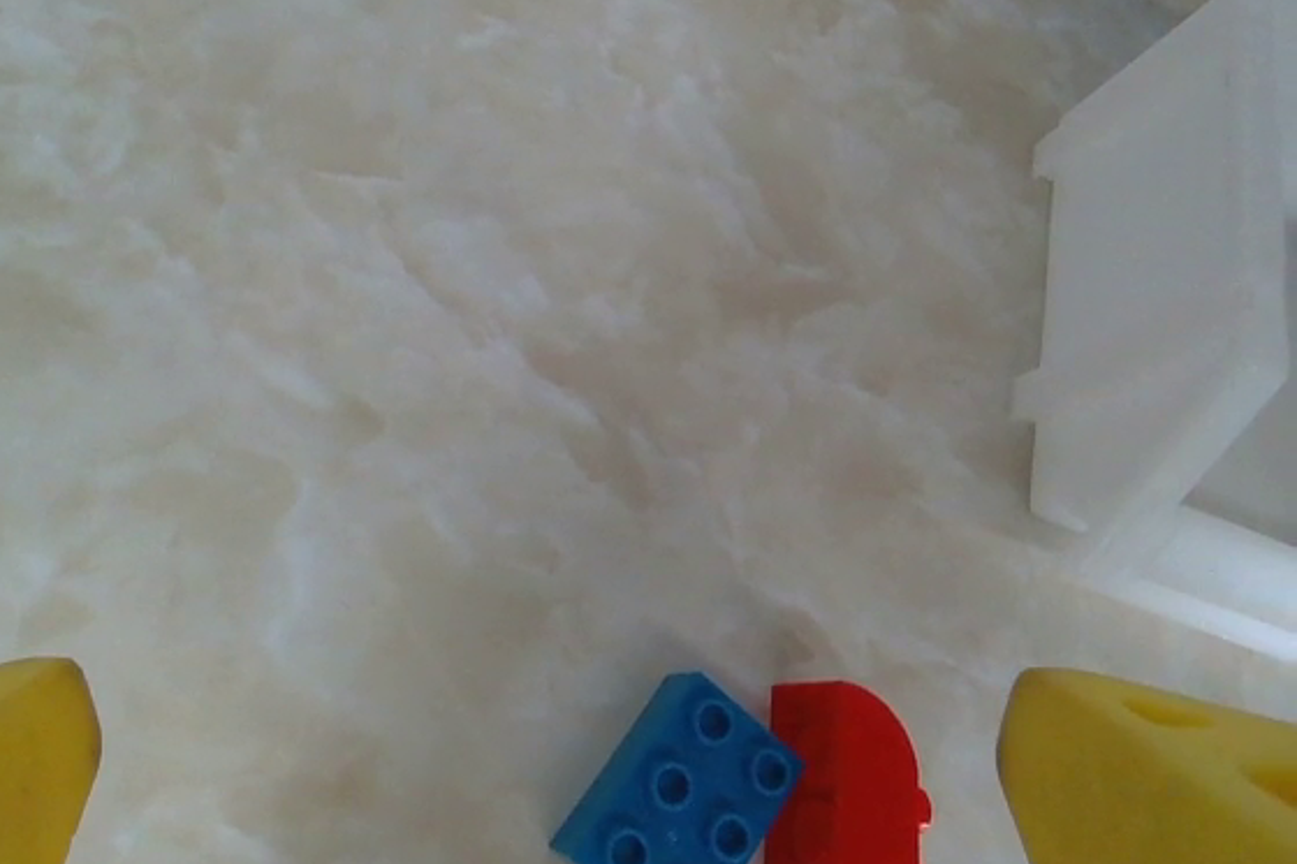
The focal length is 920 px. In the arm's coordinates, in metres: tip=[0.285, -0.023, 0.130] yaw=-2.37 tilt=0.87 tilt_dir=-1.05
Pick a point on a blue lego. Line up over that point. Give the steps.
Blue lego: pixel (677, 807)
Spot straight below the gripper: (395, 725)
Gap right in the image ≈ 0.055 m
Gap up in the image ≈ -0.016 m
Image right, in the arm's axes = (cos(yaw), sin(yaw)) = (cos(-2.37), sin(-2.37)) = (-0.717, -0.697)
Image up, in the arm's axes = (-sin(yaw), cos(yaw)) = (0.697, -0.717)
Move = gap right · image right + gap up · image up = 0.055 · (-0.717, -0.697) + (-0.016) · (0.697, -0.717) = (-0.051, -0.027) m
Target = tip + move = (0.285, -0.023) + (-0.051, -0.027) = (0.234, -0.050) m
Length of the move = √((-0.051)² + (-0.027)²) = 0.058 m
Lined up already (within 0.02 m)? 0.058 ≥ 0.02, so no
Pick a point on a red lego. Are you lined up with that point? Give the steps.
Red lego: pixel (851, 830)
Spot straight below the gripper: (395, 725)
Gap right in the image ≈ 0.092 m
Gap up in the image ≈ -0.021 m
Image right, in the arm's axes = (cos(yaw), sin(yaw)) = (cos(-2.37), sin(-2.37)) = (-0.717, -0.697)
Image up, in the arm's axes = (-sin(yaw), cos(yaw)) = (0.697, -0.717)
Move = gap right · image right + gap up · image up = 0.092 · (-0.717, -0.697) + (-0.021) · (0.697, -0.717) = (-0.081, -0.049) m
Target = tip + move = (0.285, -0.023) + (-0.081, -0.049) = (0.204, -0.072) m
Length of the move = √((-0.081)² + (-0.049)²) = 0.095 m
Lined up (within 0.02 m)? 0.095 ≥ 0.02, so no
